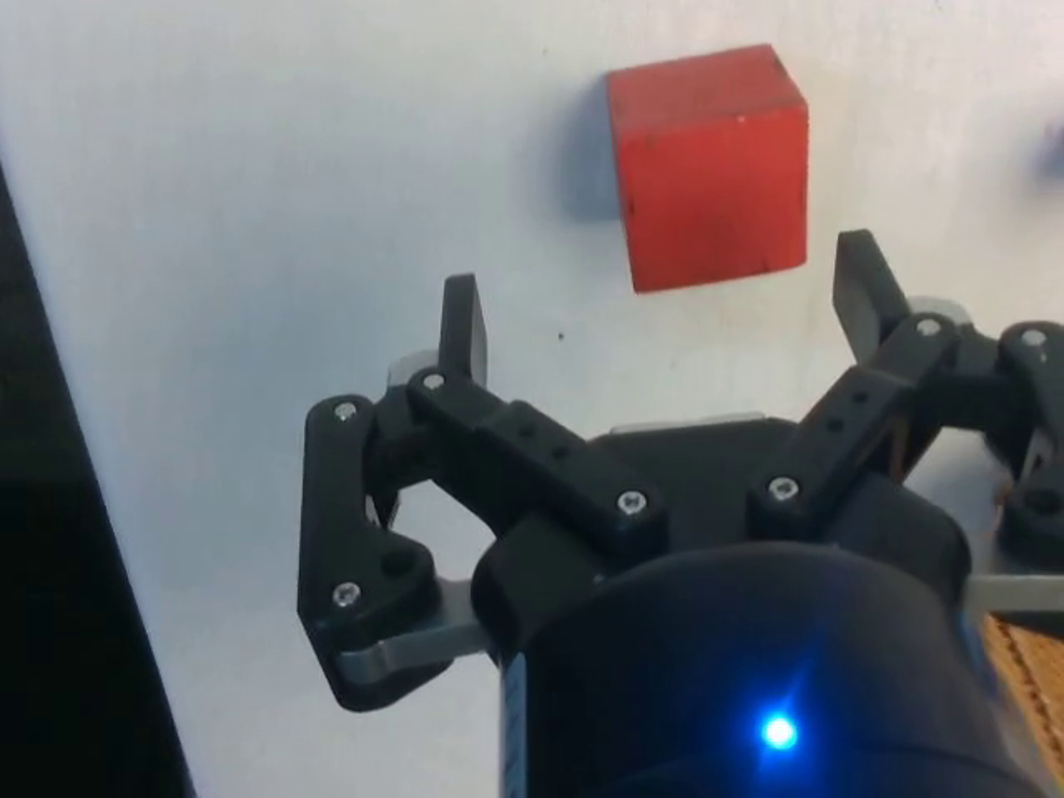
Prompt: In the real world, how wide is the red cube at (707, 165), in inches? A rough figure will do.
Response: 2 in.

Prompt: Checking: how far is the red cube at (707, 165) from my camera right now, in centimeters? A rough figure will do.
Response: 27 cm.

